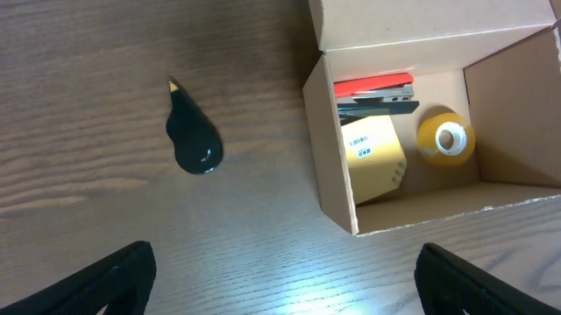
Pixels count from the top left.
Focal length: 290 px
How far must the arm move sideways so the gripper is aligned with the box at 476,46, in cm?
right: 17.2 cm
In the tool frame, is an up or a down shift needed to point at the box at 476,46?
up
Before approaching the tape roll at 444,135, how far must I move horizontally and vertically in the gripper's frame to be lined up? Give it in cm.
right: 17.3 cm; down: 3.9 cm
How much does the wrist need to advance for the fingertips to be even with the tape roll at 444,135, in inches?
8.3 in
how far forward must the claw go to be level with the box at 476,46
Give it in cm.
19.7 cm
